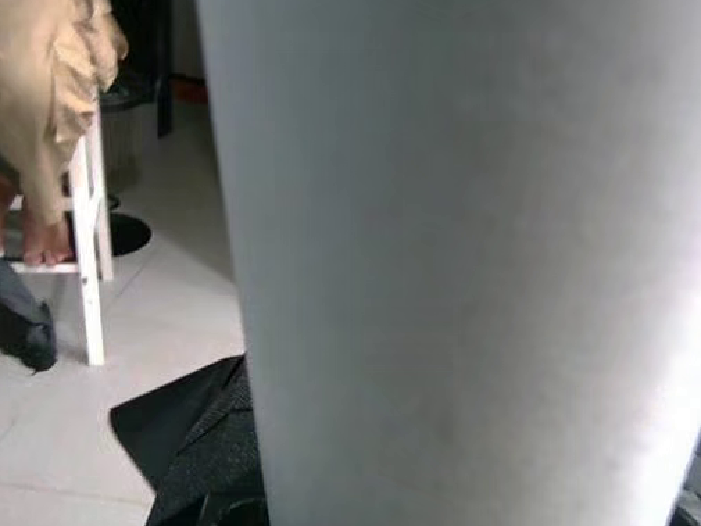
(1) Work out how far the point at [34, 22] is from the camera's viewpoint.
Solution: Maybe 1.000 meters.
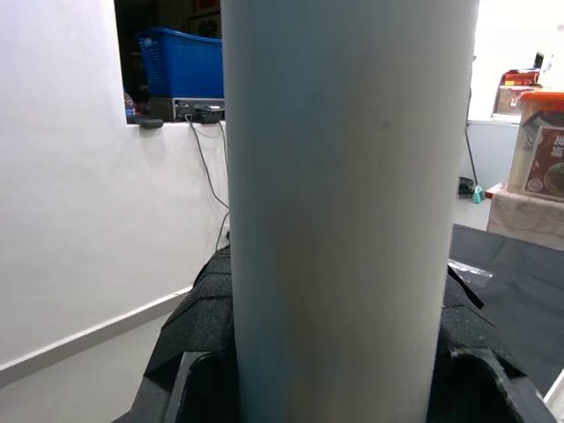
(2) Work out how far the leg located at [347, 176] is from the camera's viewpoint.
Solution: Maybe 0.052 meters.
